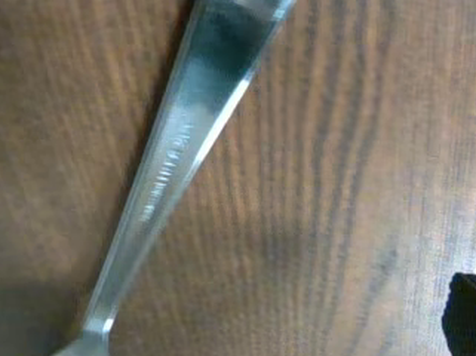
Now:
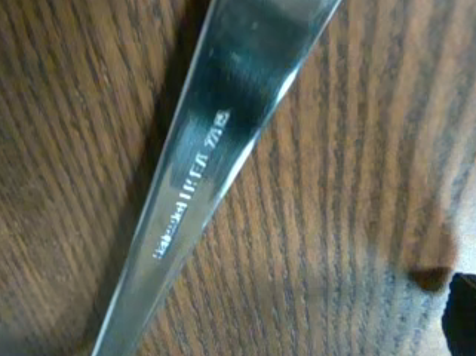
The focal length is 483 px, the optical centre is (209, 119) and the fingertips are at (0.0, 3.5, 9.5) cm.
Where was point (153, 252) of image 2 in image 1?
[141, 218]
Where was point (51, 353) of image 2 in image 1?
[65, 295]
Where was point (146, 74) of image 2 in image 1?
[139, 97]
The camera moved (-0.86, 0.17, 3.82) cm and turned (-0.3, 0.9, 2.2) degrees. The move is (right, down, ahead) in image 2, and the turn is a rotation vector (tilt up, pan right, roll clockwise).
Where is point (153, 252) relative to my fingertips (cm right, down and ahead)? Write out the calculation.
Same point in image 1: (141, 218)
Lens distortion: small
Without the rotation = (141, 218) rotated by (0.3, -0.9, -2.2) degrees = (137, 218)
Parallax in y = 218 − 252 = -34 px
Pixels from centre = 218 − 119 = 99 px
Depth = (focal length × move down − pixels from centre × move ahead) ÷ parallax = (483 × 0.17 − 99 × 3.82) ÷ (-34) = (82.11 − 378.18) ÷ (-34) = -296.07 ÷ (-34) = 8.7 cm
Right of the camera = (x − centre x) × depth ÷ focal length = (153 − 209) × 8.7 ÷ 483 = -1.0 cm
Down from the camera = (y − centre y) × depth ÷ focal length = (252 − 119) × 8.7 ÷ 483 = 2.4 cm
From the fingertips = (right, down, depth) − fingertips = (-1.0, 2.4, 8.7) − (0.0, 3.5, 9.5) = (-1.0, -1.1, -0.8) cm
Between the fingers? maybe
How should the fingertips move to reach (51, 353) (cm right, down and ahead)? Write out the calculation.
Same point in image 1: (65, 295)
Lens distortion: small
Without the rotation = (65, 295) rotated by (0.3, -0.9, -2.2) degrees = (64, 299)
Parallax in y = 299 − 353 = -54 px
Pixels from centre = 299 − 119 = 180 px
Depth = (focal length × move down − pixels from centre × move ahead) ÷ parallax = (483 × 0.17 − 180 × 3.82) ÷ (-54) = (82.11 − 687.6) ÷ (-54) = -605.49 ÷ (-54) = 11.2 cm
Right of the camera = (x − centre x) × depth ÷ focal length = (51 − 209) × 11.2 ÷ 483 = -3.7 cm
Down from the camera = (y − centre y) × depth ÷ focal length = (353 − 119) × 11.2 ÷ 483 = 5.4 cm
From the fingertips = (right, down, depth) − fingertips = (-3.7, 5.4, 11.2) − (0.0, 3.5, 9.5) = (-3.7, 1.9, 1.7) cm
Between the fingers? no
